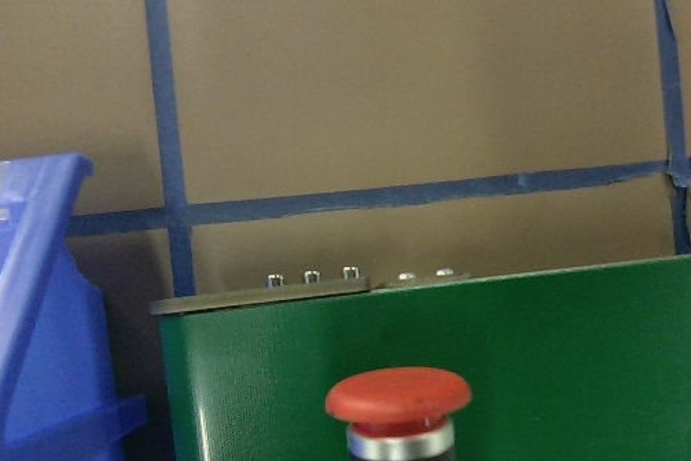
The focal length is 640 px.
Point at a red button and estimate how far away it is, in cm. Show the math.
Position in the image: (394, 395)
Edges: (326, 399), (470, 399)
Size in pixels = 470 - 326 = 144 px
Physical size: about 4.3 cm
Distance = focal length * physical size / size in pixels = 640 * 4.3 / 144 = 19.1 cm
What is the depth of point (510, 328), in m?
0.232
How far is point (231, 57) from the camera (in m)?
0.290
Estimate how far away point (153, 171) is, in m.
0.289
